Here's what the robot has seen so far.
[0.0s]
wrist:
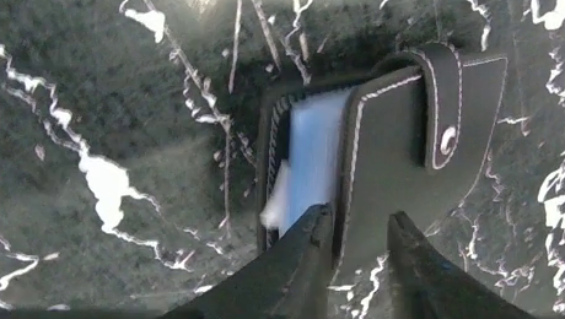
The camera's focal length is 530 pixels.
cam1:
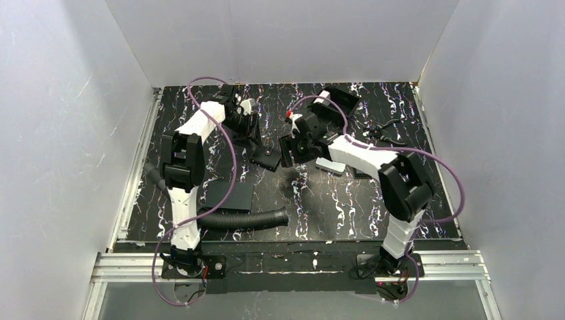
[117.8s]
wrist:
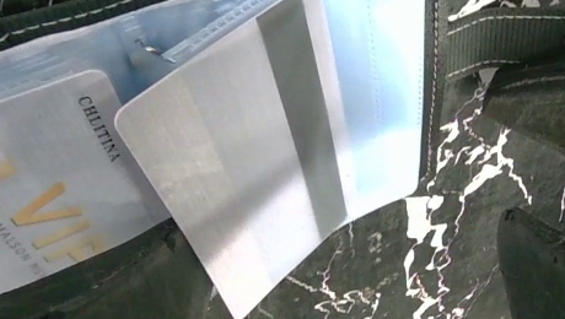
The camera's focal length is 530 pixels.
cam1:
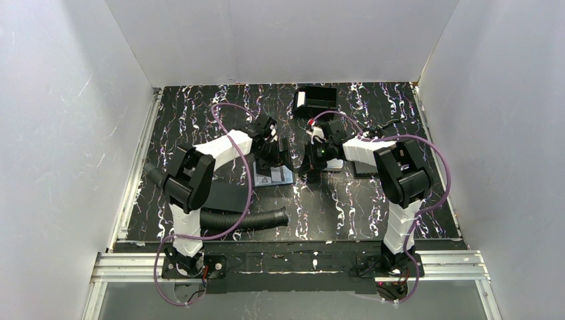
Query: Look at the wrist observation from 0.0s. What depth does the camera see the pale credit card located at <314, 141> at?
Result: ~159 mm
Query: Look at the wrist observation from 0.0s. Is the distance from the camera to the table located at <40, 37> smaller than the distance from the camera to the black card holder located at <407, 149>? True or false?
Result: True
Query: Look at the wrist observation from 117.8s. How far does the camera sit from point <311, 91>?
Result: ~136 mm
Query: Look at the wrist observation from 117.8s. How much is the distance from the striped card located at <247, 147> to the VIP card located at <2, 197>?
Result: ~50 mm
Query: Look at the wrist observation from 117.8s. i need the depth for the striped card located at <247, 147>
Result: ~129 mm
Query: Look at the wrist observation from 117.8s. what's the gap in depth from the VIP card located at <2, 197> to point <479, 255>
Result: ~140 mm
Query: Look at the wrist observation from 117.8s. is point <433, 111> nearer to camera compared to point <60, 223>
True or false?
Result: False
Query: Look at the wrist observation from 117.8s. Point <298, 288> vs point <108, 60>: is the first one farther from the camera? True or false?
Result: True
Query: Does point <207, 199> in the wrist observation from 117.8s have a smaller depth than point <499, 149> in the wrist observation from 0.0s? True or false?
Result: True
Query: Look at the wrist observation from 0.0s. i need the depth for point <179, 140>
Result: ~172 mm
